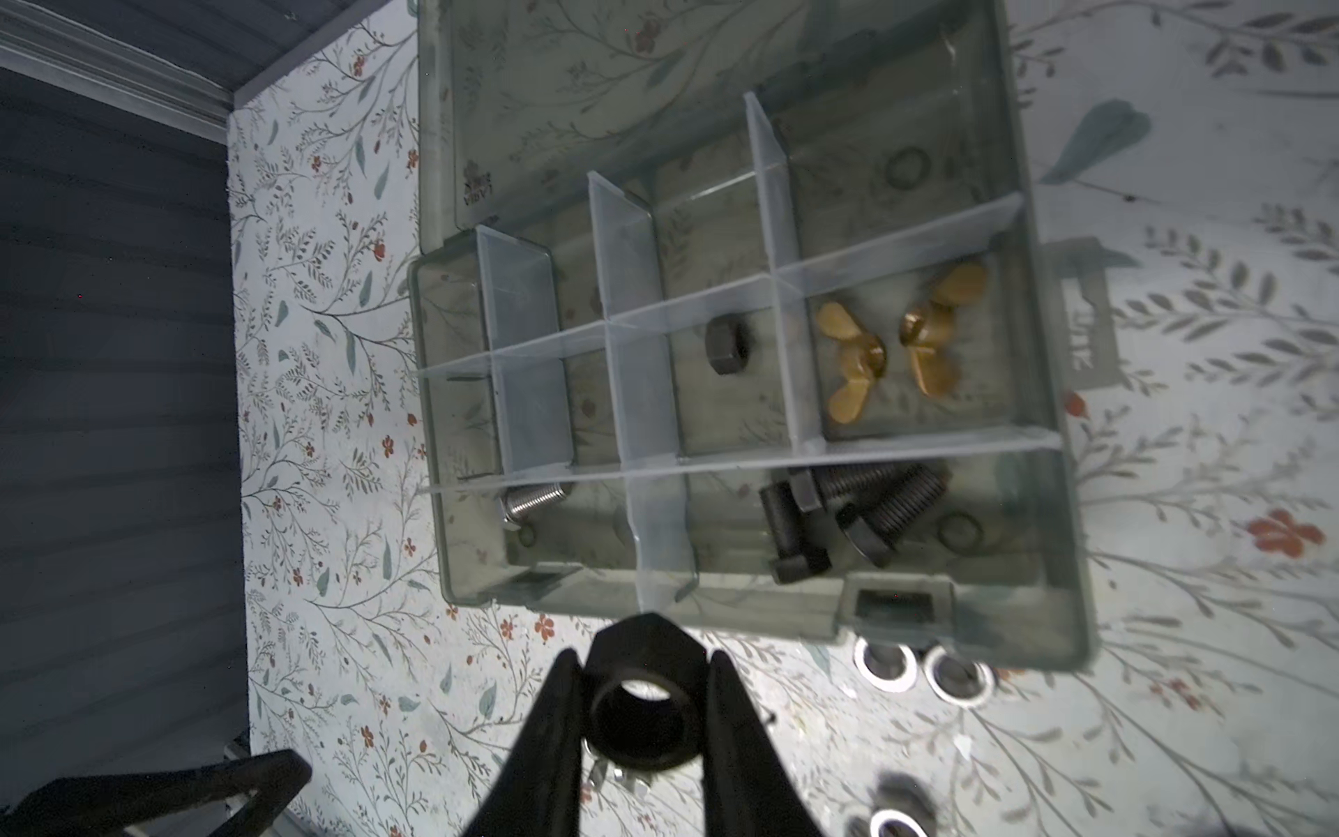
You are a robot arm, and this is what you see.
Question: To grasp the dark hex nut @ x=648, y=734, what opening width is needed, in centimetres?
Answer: About 2.1 centimetres across.

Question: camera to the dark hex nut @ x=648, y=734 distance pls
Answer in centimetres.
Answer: Roughly 8.8 centimetres.

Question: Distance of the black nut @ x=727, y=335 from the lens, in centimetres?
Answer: The camera is 21.1 centimetres from the black nut @ x=727, y=335.

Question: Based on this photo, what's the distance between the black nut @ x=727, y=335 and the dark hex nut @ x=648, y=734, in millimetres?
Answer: 156 millimetres or so.

